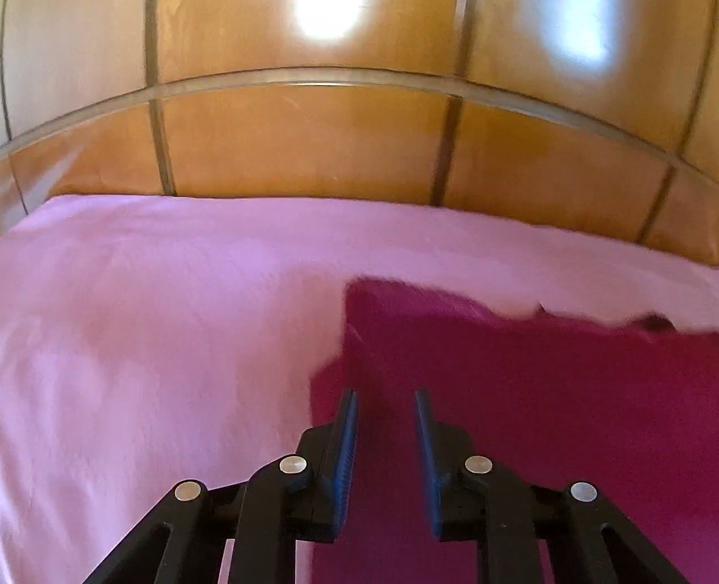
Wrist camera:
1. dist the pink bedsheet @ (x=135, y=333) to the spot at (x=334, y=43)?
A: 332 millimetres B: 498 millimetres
A
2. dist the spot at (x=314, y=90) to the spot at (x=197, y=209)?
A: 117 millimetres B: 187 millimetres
B
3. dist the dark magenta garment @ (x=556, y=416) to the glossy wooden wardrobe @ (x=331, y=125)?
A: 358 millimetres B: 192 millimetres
A
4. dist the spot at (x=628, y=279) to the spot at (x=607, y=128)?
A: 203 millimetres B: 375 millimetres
A
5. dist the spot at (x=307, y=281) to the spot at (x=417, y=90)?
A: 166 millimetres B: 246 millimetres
B
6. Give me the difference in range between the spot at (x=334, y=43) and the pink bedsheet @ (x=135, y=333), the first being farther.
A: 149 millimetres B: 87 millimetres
B
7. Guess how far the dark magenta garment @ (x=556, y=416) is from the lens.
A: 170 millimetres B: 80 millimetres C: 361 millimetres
A
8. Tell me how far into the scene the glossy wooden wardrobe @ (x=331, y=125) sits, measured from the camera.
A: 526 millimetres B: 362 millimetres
B
